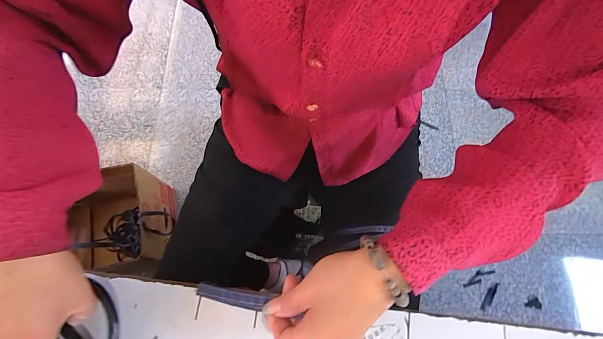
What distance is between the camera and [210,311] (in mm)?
290

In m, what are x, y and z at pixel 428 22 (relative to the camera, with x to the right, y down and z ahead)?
(0.086, -0.100, 0.204)

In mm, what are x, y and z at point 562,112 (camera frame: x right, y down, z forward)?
(203, -44, 233)

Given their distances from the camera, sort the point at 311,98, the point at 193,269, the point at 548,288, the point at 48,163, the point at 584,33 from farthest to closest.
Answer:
the point at 548,288 > the point at 193,269 > the point at 311,98 > the point at 48,163 > the point at 584,33

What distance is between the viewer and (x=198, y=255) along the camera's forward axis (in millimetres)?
538

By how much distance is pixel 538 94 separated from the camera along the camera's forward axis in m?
0.23

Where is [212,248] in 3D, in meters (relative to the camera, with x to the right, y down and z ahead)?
(-0.160, 0.143, 0.541)

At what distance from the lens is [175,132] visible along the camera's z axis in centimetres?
120.4

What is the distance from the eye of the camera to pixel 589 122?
0.738ft

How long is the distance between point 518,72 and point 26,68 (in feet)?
1.32

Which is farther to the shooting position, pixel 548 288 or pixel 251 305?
pixel 548 288

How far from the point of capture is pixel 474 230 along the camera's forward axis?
0.704 feet

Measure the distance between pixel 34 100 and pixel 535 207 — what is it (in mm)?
397

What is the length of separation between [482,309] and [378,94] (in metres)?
1.00

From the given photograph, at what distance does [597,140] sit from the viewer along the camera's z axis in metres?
0.22

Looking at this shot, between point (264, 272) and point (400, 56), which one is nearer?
point (400, 56)

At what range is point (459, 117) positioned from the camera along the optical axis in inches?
48.09

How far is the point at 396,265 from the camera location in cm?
21.2

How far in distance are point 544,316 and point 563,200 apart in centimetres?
105.7

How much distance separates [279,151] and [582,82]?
0.38m

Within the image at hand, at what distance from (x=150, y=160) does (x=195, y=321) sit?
102.4 cm

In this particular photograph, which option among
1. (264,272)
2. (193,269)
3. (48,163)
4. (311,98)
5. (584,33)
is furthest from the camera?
(264,272)
